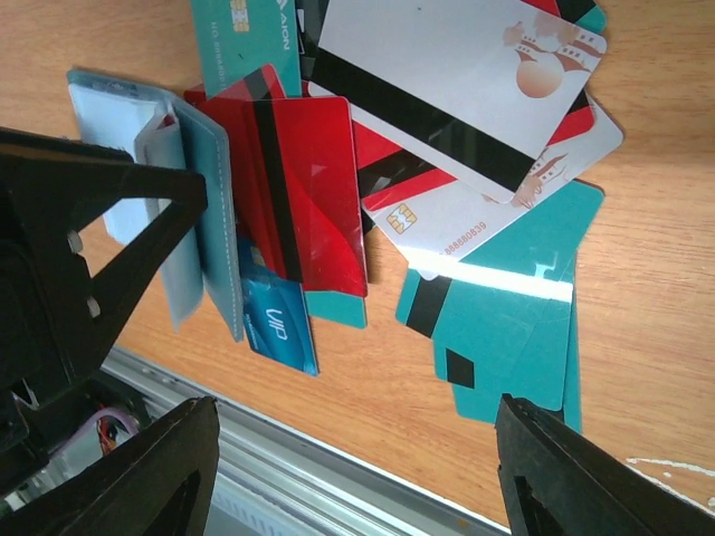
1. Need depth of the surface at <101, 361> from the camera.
Approximately 13.2 centimetres.
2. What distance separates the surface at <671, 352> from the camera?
Approximately 14.4 centimetres.
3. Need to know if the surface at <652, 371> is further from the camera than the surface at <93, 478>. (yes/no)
Yes.
